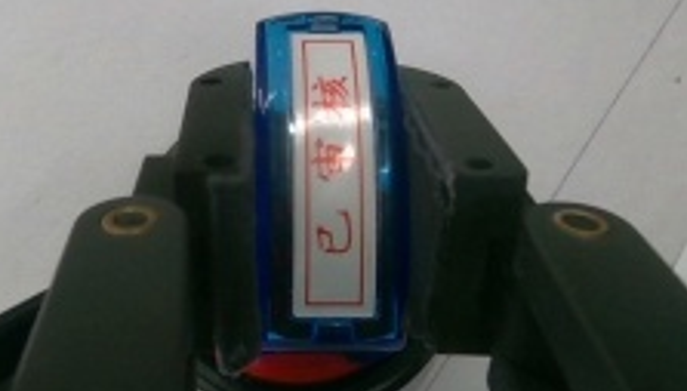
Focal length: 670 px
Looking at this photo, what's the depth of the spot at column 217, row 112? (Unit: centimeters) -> The spot at column 217, row 112 sits about 9.8 cm away.
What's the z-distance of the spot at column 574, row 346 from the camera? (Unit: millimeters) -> Somewhere near 68 mm.
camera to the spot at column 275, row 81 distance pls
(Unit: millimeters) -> 102 mm from the camera.
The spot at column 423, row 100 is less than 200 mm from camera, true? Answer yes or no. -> yes
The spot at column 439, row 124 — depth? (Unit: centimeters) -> Somewhere near 9.7 cm.
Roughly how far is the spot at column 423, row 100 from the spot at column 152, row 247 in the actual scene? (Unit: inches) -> ~2.0 in
